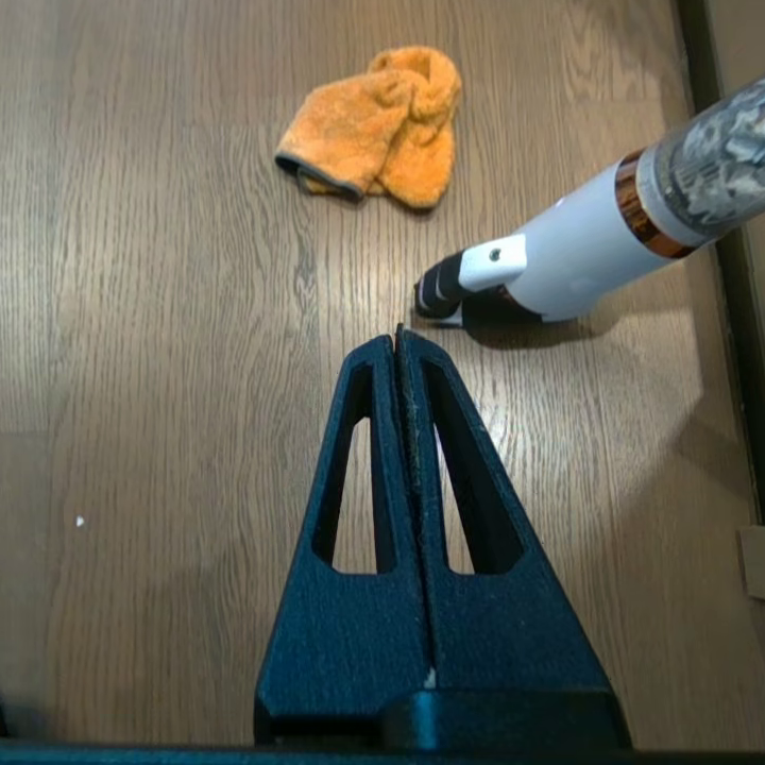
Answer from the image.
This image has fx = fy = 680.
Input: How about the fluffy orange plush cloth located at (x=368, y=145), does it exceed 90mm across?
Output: yes
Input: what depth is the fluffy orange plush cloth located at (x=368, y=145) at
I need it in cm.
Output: The camera is 63.9cm from the fluffy orange plush cloth located at (x=368, y=145).
